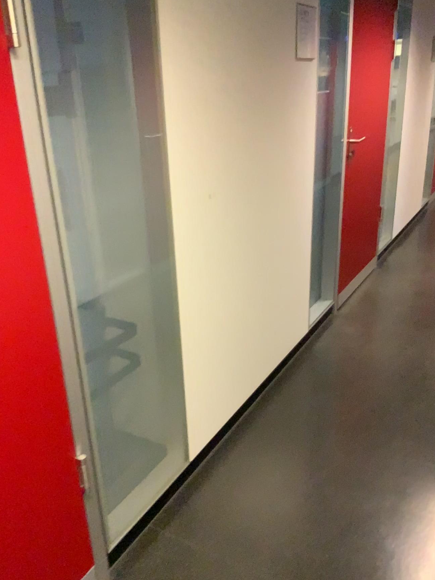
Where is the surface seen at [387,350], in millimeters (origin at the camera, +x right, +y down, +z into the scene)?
(941, 335, 2980)

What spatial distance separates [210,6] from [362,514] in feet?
5.77

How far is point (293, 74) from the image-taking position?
7.61 feet

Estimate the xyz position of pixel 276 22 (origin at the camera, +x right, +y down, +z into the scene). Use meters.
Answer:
(0.23, -1.03, 2.08)

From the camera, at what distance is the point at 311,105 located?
2550 millimetres

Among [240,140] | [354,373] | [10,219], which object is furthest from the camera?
[354,373]

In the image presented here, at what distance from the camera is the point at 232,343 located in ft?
7.30

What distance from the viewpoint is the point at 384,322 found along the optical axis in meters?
3.31

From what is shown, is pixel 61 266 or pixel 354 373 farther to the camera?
pixel 354 373

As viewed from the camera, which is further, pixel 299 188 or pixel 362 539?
pixel 299 188

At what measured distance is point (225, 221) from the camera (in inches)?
78.7

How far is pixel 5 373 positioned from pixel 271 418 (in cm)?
147

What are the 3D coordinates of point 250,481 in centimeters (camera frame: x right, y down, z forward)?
(13, 73, 205)

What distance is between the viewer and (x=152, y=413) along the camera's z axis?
70.7 inches

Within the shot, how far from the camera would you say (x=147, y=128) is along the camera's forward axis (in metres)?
1.63

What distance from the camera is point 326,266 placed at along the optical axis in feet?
10.4

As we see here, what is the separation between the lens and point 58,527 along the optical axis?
1.45 m

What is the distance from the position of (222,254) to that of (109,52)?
2.82 feet

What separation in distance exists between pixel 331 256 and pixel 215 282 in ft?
4.57

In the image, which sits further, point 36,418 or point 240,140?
point 240,140

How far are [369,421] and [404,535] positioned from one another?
641mm

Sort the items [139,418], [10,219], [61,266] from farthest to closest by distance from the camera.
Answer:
[139,418]
[61,266]
[10,219]

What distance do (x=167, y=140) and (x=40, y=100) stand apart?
50 centimetres
